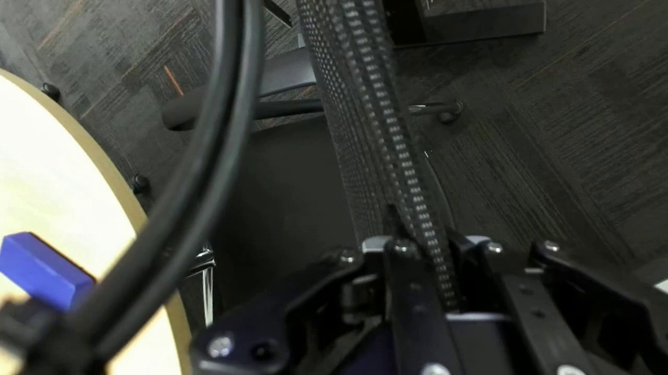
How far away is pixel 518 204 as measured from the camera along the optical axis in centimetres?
103.4

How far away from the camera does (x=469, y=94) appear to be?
3.396ft

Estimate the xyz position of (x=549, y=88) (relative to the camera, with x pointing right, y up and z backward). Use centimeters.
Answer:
(54.0, 25.5, -97.3)

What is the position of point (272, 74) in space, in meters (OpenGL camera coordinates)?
(-0.080, 0.140, -0.472)

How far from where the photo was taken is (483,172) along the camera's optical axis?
1051 mm

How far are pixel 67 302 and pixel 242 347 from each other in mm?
471

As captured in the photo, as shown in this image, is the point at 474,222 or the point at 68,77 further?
the point at 68,77

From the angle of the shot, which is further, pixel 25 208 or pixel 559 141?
pixel 559 141

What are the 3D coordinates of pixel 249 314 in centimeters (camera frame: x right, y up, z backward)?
(-2.2, -3.1, -9.4)

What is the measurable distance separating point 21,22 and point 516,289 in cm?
197.0

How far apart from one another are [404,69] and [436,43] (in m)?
0.116

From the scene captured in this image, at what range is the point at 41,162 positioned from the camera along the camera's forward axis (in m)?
0.462

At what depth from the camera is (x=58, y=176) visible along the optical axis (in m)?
0.458

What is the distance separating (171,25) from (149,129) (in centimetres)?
36.0

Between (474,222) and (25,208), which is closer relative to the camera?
(25,208)

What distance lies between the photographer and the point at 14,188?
479 millimetres

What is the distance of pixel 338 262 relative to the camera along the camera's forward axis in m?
0.116

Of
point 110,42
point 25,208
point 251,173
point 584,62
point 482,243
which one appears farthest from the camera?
point 110,42

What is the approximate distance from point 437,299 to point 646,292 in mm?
60

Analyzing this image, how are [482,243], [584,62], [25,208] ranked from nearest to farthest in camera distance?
[482,243], [25,208], [584,62]

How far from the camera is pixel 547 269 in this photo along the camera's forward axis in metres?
0.114

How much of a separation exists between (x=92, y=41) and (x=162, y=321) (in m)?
1.347

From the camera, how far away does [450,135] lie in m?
1.065
